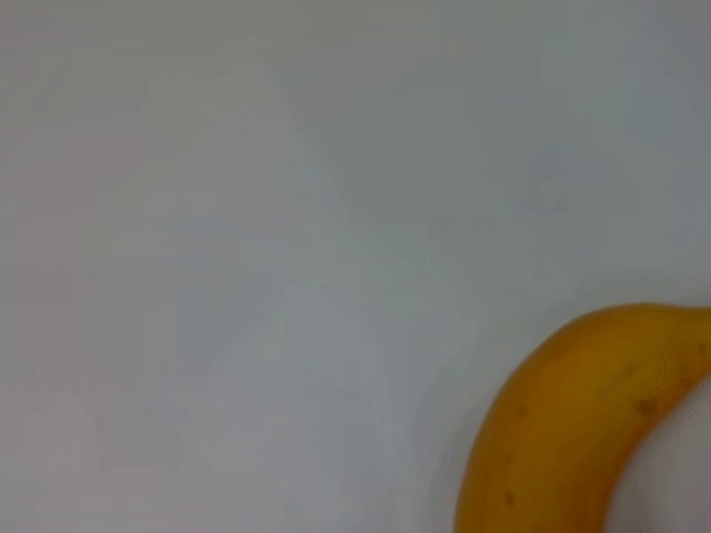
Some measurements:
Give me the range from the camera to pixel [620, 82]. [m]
Approx. 0.234 m

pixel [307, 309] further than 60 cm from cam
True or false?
False

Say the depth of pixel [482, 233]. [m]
Approx. 0.230 m

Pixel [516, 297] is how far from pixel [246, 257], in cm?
Approx. 10.1 cm

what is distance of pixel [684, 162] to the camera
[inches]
Approx. 8.5 in

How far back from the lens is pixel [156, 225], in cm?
Approx. 27.6 cm

